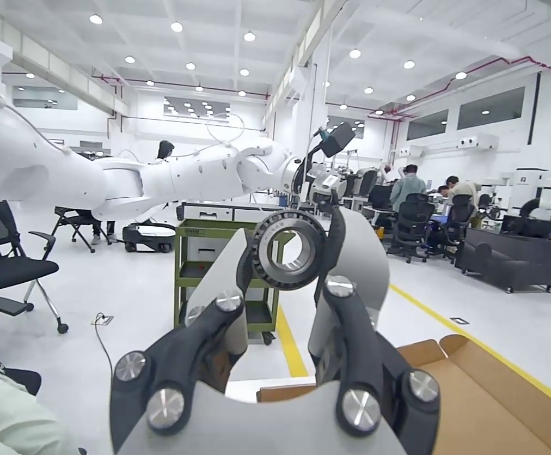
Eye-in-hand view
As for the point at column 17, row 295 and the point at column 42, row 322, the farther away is the point at column 17, row 295.
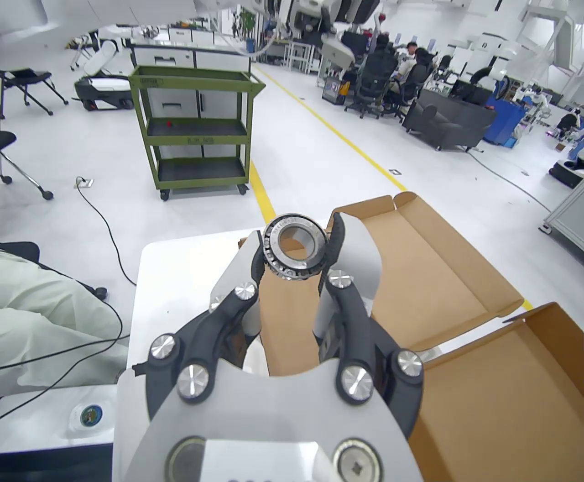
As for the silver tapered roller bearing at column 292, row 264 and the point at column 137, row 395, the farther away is the point at column 137, row 395.
